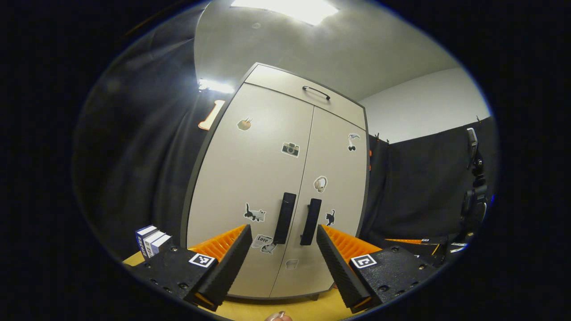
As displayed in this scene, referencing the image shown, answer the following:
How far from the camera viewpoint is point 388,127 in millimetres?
1298

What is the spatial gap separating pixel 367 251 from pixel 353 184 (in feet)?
1.218

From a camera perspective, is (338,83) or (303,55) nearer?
(303,55)

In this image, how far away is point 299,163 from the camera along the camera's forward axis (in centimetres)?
36.9

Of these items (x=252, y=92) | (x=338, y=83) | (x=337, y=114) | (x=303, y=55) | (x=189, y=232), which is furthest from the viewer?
(x=338, y=83)

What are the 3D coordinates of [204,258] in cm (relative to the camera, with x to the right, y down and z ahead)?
(-5.4, 7.3, 6.3)

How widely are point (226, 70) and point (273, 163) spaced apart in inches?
81.23

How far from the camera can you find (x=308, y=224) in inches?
12.04

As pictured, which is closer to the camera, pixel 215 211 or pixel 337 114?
pixel 215 211

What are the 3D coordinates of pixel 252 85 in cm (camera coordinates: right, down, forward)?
(-10.4, -27.8, 38.4)

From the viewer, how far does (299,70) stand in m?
1.493

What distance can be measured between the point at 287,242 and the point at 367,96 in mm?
2316

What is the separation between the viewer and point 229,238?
4.35 inches

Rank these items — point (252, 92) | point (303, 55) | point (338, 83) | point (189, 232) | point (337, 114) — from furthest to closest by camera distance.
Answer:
point (338, 83), point (303, 55), point (337, 114), point (252, 92), point (189, 232)

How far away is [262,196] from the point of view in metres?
0.320

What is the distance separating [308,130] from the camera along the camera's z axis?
0.404 metres

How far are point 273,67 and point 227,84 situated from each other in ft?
6.233

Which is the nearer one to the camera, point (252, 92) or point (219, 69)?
point (252, 92)

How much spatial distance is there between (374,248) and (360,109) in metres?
0.628

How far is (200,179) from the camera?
279mm

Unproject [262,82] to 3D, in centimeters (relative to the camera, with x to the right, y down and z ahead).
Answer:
(-7.3, -30.1, 39.9)

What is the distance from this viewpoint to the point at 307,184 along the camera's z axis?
0.362 meters

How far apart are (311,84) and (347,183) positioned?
0.429 metres
